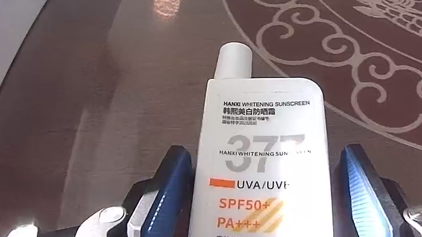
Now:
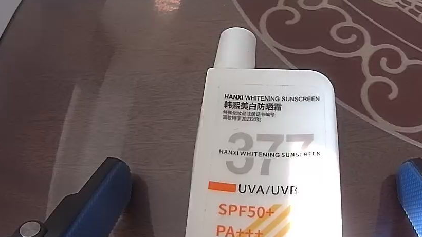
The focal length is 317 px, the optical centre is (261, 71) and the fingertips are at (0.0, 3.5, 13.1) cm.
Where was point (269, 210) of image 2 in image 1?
[265, 203]
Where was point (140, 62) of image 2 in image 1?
[147, 77]
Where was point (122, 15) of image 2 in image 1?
[128, 35]
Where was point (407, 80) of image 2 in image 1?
[395, 84]
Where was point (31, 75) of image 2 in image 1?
[44, 91]
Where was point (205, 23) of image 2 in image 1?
[206, 40]
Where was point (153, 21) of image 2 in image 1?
[158, 39]
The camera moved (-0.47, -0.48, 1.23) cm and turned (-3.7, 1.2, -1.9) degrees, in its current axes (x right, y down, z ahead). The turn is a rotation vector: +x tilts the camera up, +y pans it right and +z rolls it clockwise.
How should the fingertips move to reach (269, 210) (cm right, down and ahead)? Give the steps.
Match in image 1: (265, 203)
Lens distortion: large, but it has little effect on this depth
Corrected for the turn = (265, 203) rotated by (3.7, -1.2, 1.9) degrees = (254, 180)
Shift in y = 180 − 210 = -30 px
Pixels from centre = 180 − 71 = 109 px
Depth = (focal length × move down − pixels from centre × move ahead) / shift = (317 × (-0.48) − 109 × 1.23) / (-30) = (-152.16 − 134.07) / (-30) = -286.23 / (-30) = 9.5 cm
Right of the camera ≈ 0.3 cm
Down from the camera ≈ 4.5 cm
Offset = (right, down, depth) − fingertips = (0.3, 4.5, 9.5) − (0.0, 3.5, 13.1) = (0.3, 1.0, -3.6) cm
Between the fingers? maybe
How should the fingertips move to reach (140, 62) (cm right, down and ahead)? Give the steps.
Match in image 1: (147, 77)
Lens distortion: small
Corrected for the turn = (147, 77) rotated by (3.7, -1.2, 1.9) degrees = (139, 53)
Shift in y = 53 − 62 = -9 px, too small to triangulate
Estimated depth ≈ 14.5 cm
Right of the camera ≈ -5.8 cm
Down from the camera ≈ -0.4 cm
Offset = (right, down, depth) − fingertips = (-5.8, -0.4, 14.5) − (0.0, 3.5, 13.1) = (-5.8, -3.9, 1.4) cm
Between the fingers? no
